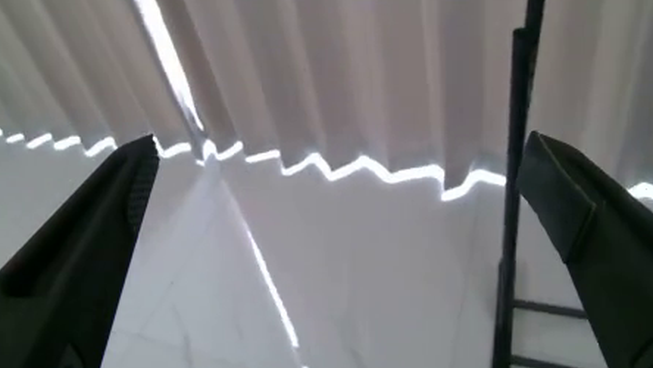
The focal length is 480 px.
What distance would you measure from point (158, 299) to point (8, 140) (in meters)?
1.339

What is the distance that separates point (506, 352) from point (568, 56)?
716 mm

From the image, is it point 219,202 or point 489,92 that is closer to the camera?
point 489,92

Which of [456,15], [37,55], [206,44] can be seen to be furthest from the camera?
[37,55]

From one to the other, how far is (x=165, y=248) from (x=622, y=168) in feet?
4.336

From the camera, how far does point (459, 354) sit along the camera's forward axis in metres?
1.111

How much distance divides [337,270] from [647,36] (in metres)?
0.921

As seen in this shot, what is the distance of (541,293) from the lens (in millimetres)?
1188

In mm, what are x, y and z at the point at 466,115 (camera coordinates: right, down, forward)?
(394, -194, 1361)

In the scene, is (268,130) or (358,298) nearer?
(358,298)

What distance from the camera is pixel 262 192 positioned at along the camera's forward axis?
1.576 m

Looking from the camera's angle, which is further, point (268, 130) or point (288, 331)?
point (268, 130)

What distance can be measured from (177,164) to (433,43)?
1019 mm

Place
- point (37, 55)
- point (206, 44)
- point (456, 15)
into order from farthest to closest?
point (37, 55) > point (206, 44) > point (456, 15)

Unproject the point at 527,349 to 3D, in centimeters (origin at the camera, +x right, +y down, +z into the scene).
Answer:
(44.3, 36.6, 109.7)

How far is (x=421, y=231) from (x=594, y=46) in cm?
62.9

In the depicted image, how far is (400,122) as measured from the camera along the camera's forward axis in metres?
1.432

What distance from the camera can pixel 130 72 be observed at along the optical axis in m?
1.635

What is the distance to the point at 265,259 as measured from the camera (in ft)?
4.532

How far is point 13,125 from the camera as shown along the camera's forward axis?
82.30 inches

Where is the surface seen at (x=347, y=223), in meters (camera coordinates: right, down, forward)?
(0.062, 0.114, 1.429)

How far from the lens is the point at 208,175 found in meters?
1.675

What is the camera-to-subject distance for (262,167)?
1.658m
